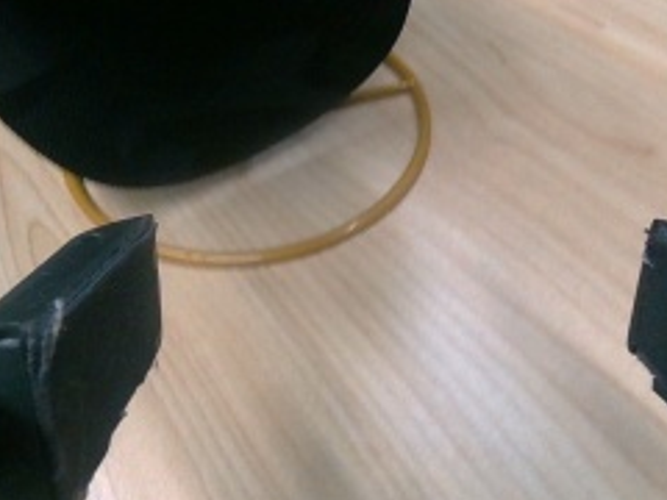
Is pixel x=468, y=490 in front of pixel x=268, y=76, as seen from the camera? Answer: Yes
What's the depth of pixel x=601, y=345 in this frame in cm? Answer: 19.3 centimeters
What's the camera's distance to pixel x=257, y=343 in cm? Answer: 19.7 centimeters
